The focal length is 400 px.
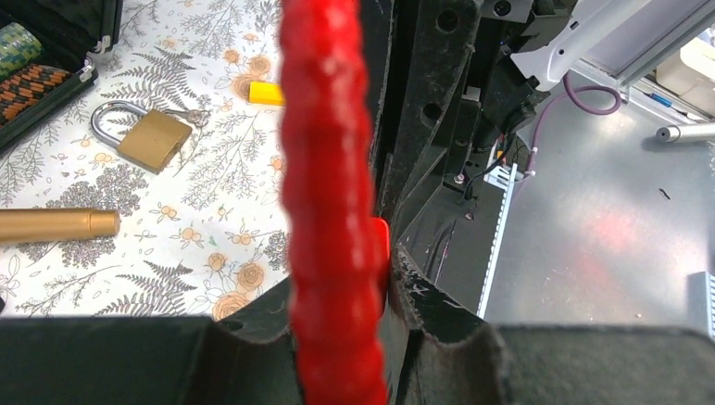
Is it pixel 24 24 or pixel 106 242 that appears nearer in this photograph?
pixel 106 242

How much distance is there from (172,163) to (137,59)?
0.513ft

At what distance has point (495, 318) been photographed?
479 mm

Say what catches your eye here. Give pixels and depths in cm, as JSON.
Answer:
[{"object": "brass padlock", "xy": [151, 140], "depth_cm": 44.9}, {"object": "yellow block", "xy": [267, 91], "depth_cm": 52.0}]

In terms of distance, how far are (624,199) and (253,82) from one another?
58.4 cm

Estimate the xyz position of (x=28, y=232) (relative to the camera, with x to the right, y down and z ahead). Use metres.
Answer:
(-0.308, 0.028, 0.374)

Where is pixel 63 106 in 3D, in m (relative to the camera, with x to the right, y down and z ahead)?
(-0.327, -0.107, 0.444)

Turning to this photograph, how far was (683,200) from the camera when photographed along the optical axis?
0.65 m

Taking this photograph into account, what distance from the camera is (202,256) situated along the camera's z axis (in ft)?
1.40

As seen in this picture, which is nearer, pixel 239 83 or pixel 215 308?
pixel 215 308

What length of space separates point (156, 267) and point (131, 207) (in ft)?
0.24

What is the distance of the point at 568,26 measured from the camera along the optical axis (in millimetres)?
405

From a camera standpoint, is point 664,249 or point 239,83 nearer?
point 239,83

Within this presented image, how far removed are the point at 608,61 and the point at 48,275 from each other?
0.90m

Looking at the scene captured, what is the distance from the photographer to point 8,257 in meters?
0.38

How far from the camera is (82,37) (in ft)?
1.47

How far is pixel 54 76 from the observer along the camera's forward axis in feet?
1.41

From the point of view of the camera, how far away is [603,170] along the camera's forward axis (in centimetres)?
62.8
